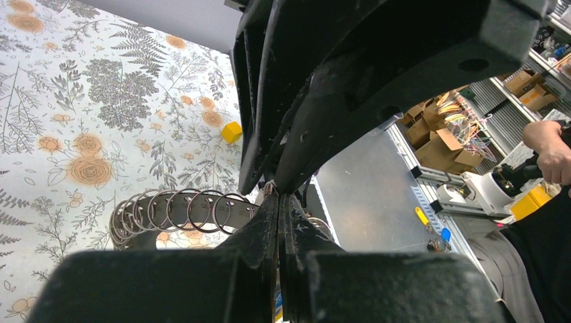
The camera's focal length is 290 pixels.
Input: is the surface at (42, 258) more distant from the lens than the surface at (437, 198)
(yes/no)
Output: no
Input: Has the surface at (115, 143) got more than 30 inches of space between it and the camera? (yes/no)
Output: no
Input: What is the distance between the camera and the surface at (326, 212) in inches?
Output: 20.7
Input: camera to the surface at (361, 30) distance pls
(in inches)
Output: 4.0
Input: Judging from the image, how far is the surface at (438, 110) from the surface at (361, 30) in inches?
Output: 139.4
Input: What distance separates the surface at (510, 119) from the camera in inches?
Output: 134.1
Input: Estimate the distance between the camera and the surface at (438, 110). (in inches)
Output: 125.3
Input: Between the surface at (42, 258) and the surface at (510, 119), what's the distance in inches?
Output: 169.6
